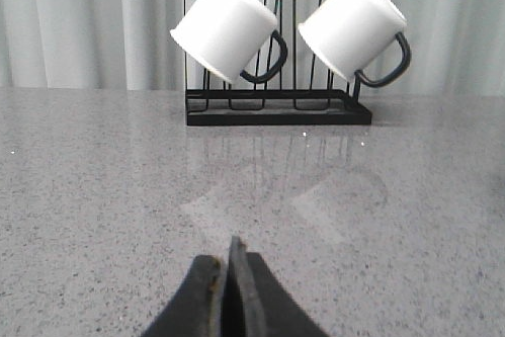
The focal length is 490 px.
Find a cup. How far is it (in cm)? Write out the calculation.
Position in the image: (227, 24)
Edges: (208, 69), (262, 4)
Size in pixels = √((262 − 208)² + (69 − 4)²) = 85 px
Real size ≈ 8.5 cm
Depth = focal length × real size ÷ size in pixels = 490 × 8.5 ÷ 85 = 49.0 cm
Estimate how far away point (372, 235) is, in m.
0.354
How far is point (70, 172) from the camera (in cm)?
45.3
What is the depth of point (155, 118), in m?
0.610
